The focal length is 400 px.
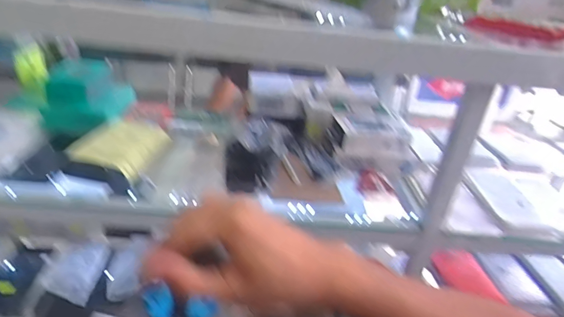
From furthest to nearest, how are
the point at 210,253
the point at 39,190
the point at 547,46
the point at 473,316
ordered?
the point at 547,46 → the point at 39,190 → the point at 473,316 → the point at 210,253

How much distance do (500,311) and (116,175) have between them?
1.581 ft

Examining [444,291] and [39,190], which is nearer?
[444,291]

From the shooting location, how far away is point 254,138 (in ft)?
1.90

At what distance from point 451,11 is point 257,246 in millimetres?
541

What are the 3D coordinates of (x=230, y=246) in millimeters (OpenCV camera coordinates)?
(-36, 62, 280)

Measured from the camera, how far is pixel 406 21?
59.2cm

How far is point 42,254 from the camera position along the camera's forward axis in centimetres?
76.7

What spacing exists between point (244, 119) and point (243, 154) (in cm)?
18.6

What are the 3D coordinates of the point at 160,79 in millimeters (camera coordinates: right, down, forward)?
(-248, -161, 825)

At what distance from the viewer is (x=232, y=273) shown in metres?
0.28

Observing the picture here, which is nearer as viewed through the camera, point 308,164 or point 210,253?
point 210,253

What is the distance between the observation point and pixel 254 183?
1.822 feet

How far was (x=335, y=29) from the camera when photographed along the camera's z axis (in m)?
0.47

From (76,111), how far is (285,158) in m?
0.36

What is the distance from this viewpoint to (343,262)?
32.1cm

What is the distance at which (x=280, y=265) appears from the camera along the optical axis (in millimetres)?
287

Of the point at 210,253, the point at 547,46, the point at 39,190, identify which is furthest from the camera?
the point at 547,46

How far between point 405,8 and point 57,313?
712mm

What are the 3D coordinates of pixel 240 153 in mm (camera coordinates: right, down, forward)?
(-57, -7, 559)

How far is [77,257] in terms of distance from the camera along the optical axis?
765 millimetres

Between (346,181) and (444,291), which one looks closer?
(444,291)

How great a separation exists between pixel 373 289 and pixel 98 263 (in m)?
0.61
